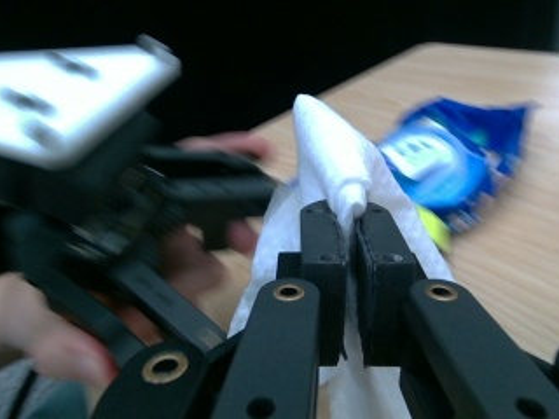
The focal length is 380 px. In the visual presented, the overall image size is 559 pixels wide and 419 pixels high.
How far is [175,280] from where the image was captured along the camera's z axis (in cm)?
18.6

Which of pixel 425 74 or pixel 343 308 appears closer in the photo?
pixel 343 308

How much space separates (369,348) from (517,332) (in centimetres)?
16.8

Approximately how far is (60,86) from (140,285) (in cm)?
7.3

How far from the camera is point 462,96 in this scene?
42.8cm

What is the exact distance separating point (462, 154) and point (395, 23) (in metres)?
1.026

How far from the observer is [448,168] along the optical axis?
0.969ft

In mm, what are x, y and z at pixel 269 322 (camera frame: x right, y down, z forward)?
(-1, 19, 63)

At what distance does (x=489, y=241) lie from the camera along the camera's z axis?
252mm

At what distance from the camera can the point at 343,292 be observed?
78mm

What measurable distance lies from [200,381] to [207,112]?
0.747m

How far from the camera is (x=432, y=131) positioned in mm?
324

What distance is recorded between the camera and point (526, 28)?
3.746 feet

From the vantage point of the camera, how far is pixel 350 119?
46.1cm

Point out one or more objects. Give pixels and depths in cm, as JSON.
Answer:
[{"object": "wipe", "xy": [331, 166], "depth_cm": 12.0}]

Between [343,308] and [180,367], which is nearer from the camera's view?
[180,367]

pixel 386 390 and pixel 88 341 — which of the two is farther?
pixel 88 341

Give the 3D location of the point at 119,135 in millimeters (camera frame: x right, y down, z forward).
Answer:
(-62, -29, 152)
